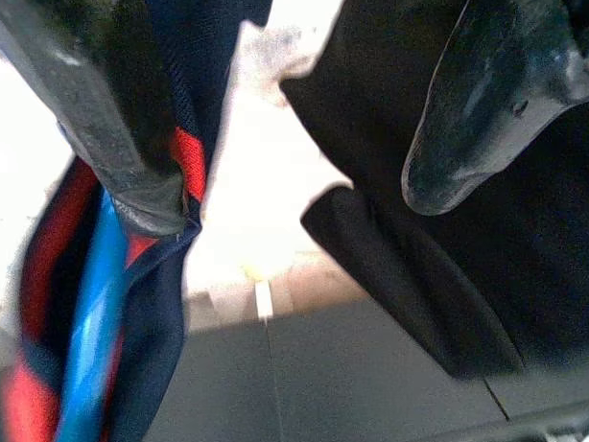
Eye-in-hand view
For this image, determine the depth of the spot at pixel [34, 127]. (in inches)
30.7 in

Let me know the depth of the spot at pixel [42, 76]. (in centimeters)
5.4 cm

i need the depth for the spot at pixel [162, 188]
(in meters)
0.075 m

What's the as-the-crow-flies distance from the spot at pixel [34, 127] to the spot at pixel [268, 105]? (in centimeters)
48.9 cm

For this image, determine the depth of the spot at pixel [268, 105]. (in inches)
32.9 in

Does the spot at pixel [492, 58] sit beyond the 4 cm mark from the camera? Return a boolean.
True

